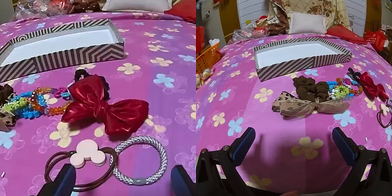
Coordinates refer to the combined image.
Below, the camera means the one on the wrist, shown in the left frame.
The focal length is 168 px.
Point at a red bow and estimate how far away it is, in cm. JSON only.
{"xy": [106, 107], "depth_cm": 19.8}
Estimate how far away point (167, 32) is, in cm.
46.1
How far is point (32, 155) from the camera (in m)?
0.17
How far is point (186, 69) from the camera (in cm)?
29.7
